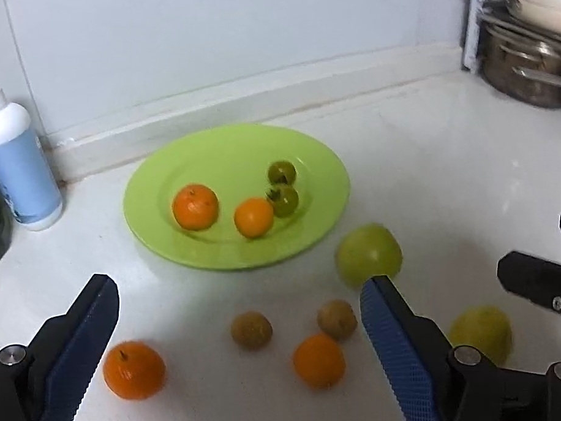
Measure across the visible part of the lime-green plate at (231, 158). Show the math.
Physical size ~ 21.6 cm
Edge pixels: (124, 197), (348, 197)
Apparent size = 348 - 124 = 224 px
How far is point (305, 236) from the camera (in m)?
0.30
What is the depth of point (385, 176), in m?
0.38
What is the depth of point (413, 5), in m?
0.52
